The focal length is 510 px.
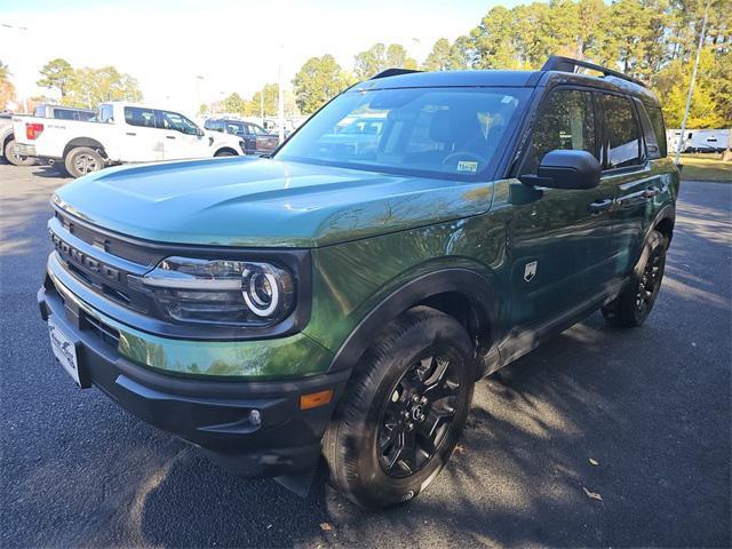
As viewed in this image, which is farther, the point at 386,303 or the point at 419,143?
the point at 419,143

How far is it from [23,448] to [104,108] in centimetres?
1277

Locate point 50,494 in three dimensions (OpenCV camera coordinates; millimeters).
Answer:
(-1415, 989, 2275)

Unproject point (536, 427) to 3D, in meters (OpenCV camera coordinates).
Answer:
(1.01, 0.90, 2.98)

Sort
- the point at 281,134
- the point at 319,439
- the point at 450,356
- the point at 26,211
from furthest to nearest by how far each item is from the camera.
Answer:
the point at 281,134 > the point at 26,211 > the point at 450,356 > the point at 319,439

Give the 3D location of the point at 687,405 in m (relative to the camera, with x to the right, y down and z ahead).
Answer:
(2.10, 0.85, 3.30)

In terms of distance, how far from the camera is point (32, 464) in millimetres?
2463

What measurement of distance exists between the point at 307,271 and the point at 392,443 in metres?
0.95

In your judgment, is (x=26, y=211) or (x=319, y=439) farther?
(x=26, y=211)

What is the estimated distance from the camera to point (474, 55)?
5878 cm

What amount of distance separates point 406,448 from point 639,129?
3183mm

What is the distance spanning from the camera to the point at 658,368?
150 inches

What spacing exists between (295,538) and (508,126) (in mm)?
2199

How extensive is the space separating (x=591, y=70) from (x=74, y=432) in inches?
160

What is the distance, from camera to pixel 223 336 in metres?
1.68

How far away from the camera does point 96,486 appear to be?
233 centimetres

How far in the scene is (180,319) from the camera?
1732 mm

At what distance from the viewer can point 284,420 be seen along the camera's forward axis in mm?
1727

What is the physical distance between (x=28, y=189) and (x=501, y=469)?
12.4 metres

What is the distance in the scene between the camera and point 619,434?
295cm

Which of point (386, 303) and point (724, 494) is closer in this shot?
point (386, 303)

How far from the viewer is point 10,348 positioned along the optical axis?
3623 millimetres

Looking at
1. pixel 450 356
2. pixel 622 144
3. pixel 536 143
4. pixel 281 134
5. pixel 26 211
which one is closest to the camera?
pixel 450 356
